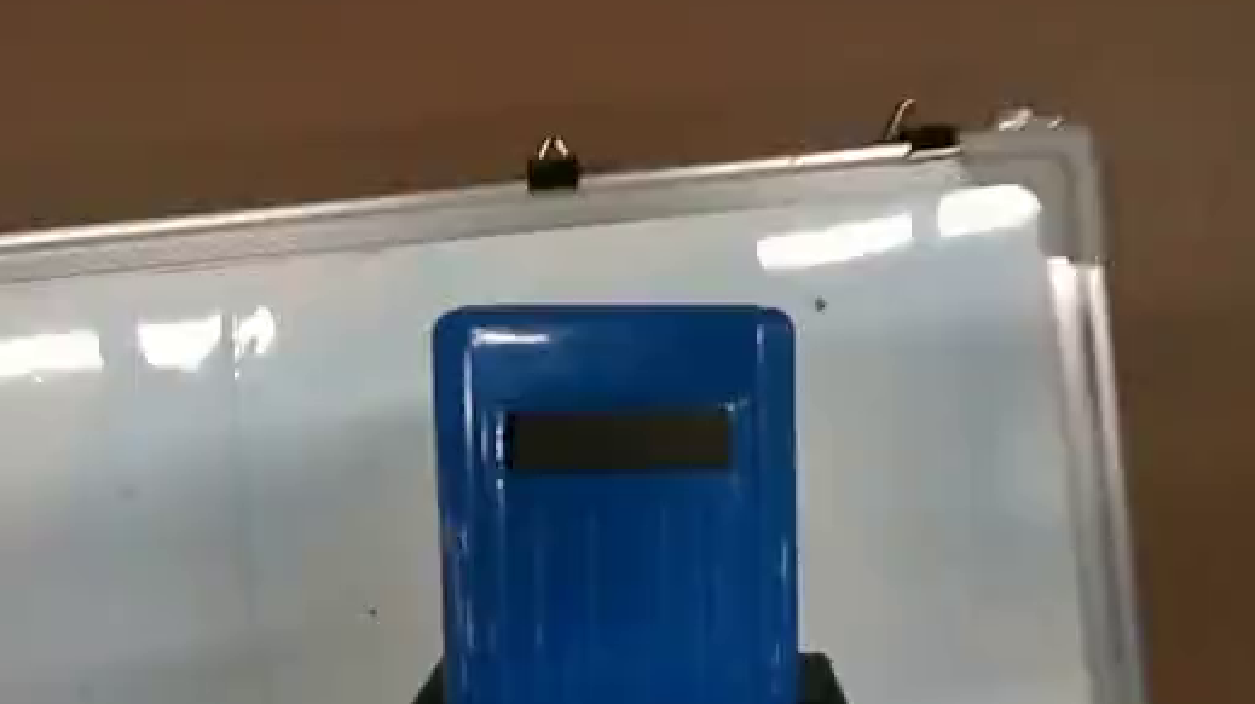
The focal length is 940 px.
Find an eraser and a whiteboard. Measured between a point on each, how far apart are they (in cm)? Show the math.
Eraser: pixel (620, 526), depth: about 12.5 cm
Whiteboard: pixel (160, 501), depth: about 29.1 cm
Gap in the image plane: about 15.8 cm
Depth gap = 29.1 - 12.5 = 16.6 cm
Straight-line distance = sqrt(gap in the image plane^2 + depth gap^2) = sqrt(15.8^2 + 16.6^2) = 22.9 cm
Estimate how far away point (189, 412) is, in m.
0.291
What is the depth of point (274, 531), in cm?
29.4
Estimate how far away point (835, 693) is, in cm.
13.3
